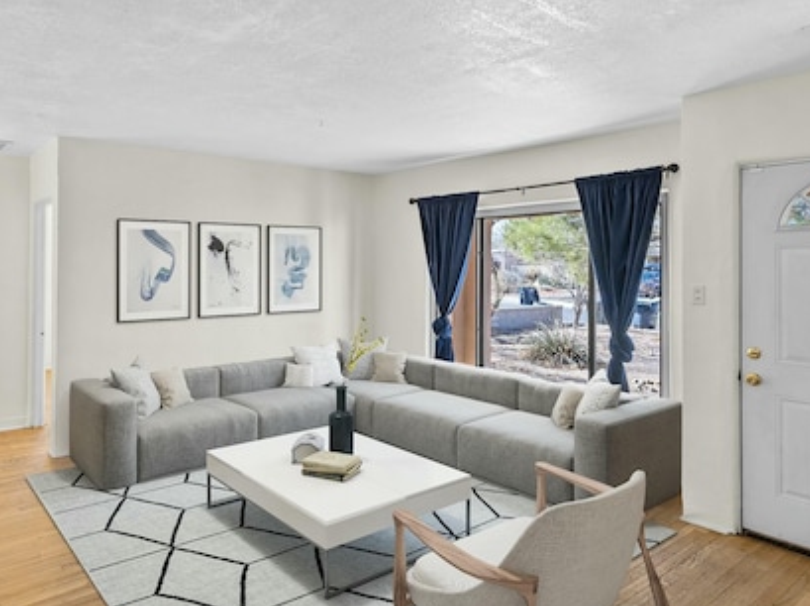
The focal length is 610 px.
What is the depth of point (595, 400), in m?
3.887
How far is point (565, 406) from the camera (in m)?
4.121
